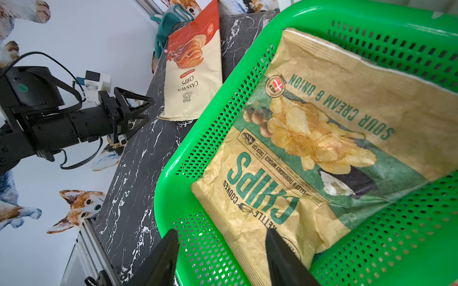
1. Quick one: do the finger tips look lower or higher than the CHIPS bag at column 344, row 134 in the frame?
Lower
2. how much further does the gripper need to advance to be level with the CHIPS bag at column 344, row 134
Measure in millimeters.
111 millimeters
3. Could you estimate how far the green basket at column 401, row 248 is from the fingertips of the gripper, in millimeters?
170 millimeters
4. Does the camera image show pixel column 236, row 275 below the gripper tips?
Yes
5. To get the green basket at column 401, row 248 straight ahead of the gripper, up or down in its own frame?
Down
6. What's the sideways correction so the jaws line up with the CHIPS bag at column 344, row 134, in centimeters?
Right by 14.1 centimeters
